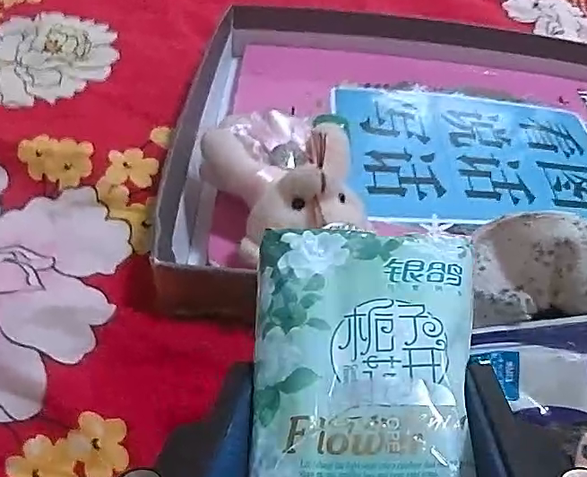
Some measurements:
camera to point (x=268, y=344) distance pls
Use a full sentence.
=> The camera is separated from point (x=268, y=344) by 11.2 centimetres.
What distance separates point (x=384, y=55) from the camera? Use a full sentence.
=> Judging by eye, point (x=384, y=55) is 36.1 centimetres from the camera.
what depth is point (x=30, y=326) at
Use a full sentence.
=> The image puts point (x=30, y=326) at a depth of 18.7 centimetres.
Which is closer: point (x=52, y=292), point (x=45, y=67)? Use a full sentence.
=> Between point (x=52, y=292) and point (x=45, y=67), the one more in the foreground is point (x=52, y=292).
